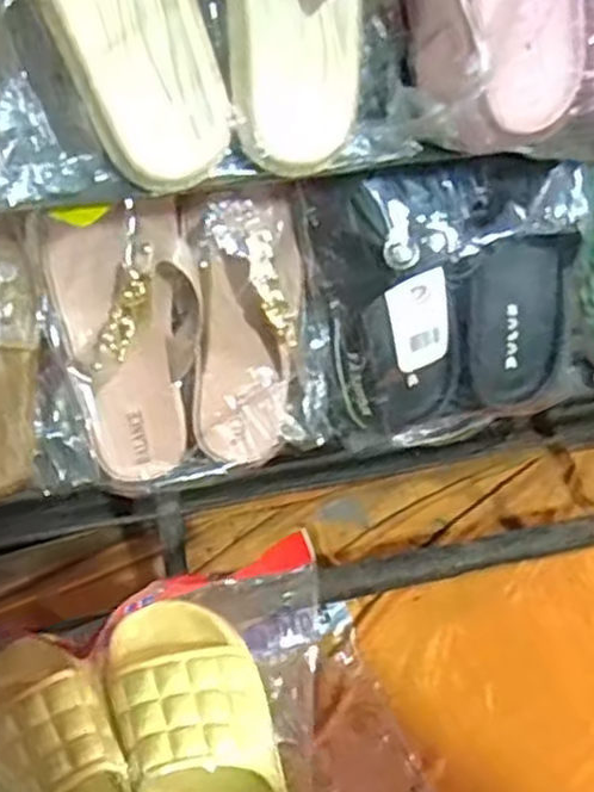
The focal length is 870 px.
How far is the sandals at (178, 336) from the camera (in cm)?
60.3
